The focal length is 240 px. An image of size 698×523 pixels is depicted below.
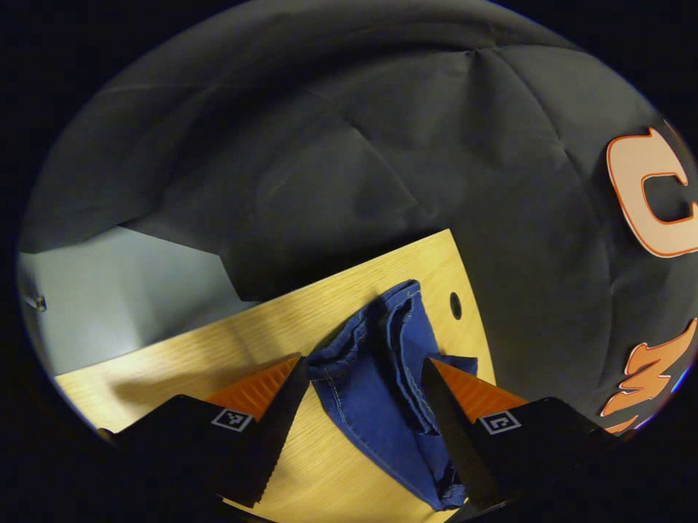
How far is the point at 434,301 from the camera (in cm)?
34.8

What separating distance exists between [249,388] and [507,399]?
0.435 ft

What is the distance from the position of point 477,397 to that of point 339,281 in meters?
0.158

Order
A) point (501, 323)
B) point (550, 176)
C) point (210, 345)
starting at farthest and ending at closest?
1. point (501, 323)
2. point (550, 176)
3. point (210, 345)

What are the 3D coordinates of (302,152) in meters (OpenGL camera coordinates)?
(-0.101, 0.258, -0.429)

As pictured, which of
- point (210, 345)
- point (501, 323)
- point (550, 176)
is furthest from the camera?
point (501, 323)

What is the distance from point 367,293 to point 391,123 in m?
0.368

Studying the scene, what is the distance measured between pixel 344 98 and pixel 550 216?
1.599 ft

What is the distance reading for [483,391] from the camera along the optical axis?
0.284 ft

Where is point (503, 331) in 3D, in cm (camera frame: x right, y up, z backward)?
(39.3, -20.5, -47.5)

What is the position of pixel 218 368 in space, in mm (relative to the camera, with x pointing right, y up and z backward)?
(-83, -75, -114)

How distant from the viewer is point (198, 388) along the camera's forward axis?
0.099 meters

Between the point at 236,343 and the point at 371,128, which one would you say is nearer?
the point at 236,343

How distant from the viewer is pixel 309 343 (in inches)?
6.70

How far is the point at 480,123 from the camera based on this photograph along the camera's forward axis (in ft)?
1.043

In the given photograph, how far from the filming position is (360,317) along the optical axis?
21.0cm

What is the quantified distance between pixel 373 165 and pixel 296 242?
29.9 cm

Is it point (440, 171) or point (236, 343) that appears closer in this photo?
point (236, 343)

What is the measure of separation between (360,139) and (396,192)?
15.3 cm

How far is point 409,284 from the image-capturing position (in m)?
0.282

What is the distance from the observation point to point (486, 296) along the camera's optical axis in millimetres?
490

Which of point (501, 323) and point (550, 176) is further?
point (501, 323)

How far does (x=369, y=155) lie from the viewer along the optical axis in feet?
1.398
